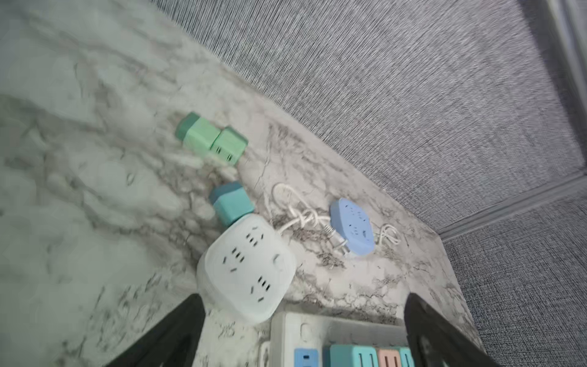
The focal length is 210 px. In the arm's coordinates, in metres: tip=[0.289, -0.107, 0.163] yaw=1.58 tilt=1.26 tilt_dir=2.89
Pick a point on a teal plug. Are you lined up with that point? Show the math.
Teal plug: at (229, 198)
Spot straight below the gripper: (194, 336)
Error right in the image ≈ -0.008 m (measured parallel to the ground, though from here the point appears right of the landing spot)
Error up in the image ≈ 0.129 m
Image right, in the arm's axes = (cos(yaw), sin(yaw)) = (cos(1.58), sin(1.58)) = (-0.009, 1.000)
Image up, in the arm's axes = (-sin(yaw), cos(yaw)) = (-1.000, -0.009)
Move = error right · image right + error up · image up = -0.008 · (-0.009, 1.000) + 0.129 · (-1.000, -0.009) = (-0.129, -0.009) m
Target = tip + move = (0.289, -0.107) + (-0.129, -0.009) = (0.160, -0.116) m
Distance to move = √((-0.129)² + (-0.009)²) = 0.129 m
Lined up (within 0.02 m)? 0.129 ≥ 0.02, so no
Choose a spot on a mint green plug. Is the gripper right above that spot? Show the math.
Mint green plug: at (229, 146)
Spot straight below the gripper: (194, 336)
Error right in the image ≈ -0.026 m (measured parallel to the ground, though from here the point appears right of the landing spot)
Error up in the image ≈ 0.209 m
Image right, in the arm's axes = (cos(yaw), sin(yaw)) = (cos(1.58), sin(1.58)) = (-0.009, 1.000)
Image up, in the arm's axes = (-sin(yaw), cos(yaw)) = (-1.000, -0.009)
Move = error right · image right + error up · image up = -0.026 · (-0.009, 1.000) + 0.209 · (-1.000, -0.009) = (-0.209, -0.028) m
Target = tip + move = (0.289, -0.107) + (-0.209, -0.028) = (0.080, -0.135) m
Distance to move = √((-0.209)² + (-0.028)²) = 0.211 m
Lined up (within 0.02 m)? 0.211 ≥ 0.02, so no
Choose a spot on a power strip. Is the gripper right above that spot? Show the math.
Power strip: at (300, 331)
Spot straight below the gripper: (194, 336)
Error right in the image ≈ 0.099 m
Error up in the image ≈ 0.007 m
Image right, in the arm's axes = (cos(yaw), sin(yaw)) = (cos(1.58), sin(1.58)) = (-0.009, 1.000)
Image up, in the arm's axes = (-sin(yaw), cos(yaw)) = (-1.000, -0.009)
Move = error right · image right + error up · image up = 0.099 · (-0.009, 1.000) + 0.007 · (-1.000, -0.009) = (-0.008, 0.099) m
Target = tip + move = (0.289, -0.107) + (-0.008, 0.099) = (0.281, -0.008) m
Distance to move = √((-0.008)² + 0.099²) = 0.099 m
Lined up (within 0.02 m)? 0.099 ≥ 0.02, so no
